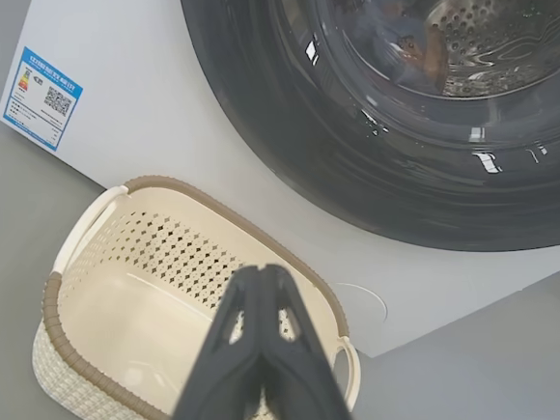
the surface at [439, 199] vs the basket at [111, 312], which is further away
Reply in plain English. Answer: The basket at [111, 312].
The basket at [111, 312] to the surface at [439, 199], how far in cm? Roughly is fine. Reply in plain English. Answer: About 36 cm apart.
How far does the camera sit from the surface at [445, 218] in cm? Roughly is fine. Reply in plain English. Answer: The camera is 43 cm from the surface at [445, 218].
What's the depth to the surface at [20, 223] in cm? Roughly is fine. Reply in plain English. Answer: Looks like 50 cm.
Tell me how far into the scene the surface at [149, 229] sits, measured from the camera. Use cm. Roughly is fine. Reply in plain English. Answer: That's 52 cm.
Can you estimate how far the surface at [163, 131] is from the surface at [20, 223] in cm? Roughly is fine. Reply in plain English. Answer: About 18 cm, straight-line.
